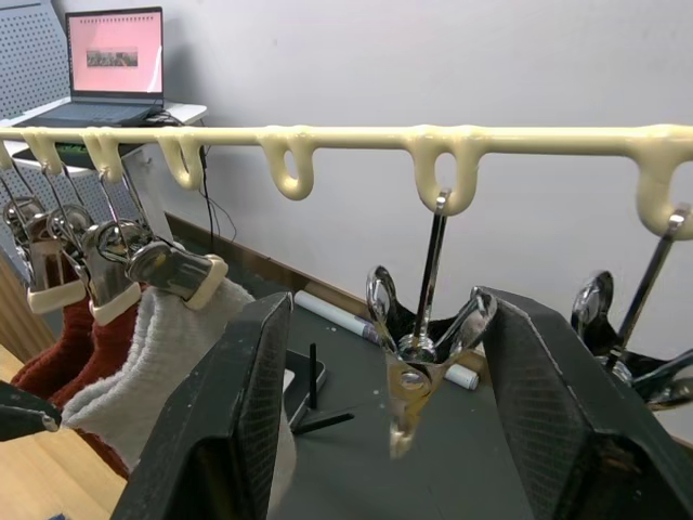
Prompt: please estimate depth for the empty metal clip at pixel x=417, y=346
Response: 100 mm.

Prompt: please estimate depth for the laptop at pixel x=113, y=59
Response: 1085 mm.

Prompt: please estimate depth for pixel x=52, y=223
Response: 183 mm.

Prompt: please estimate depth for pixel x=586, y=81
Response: 661 mm.

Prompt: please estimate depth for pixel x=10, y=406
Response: 152 mm.

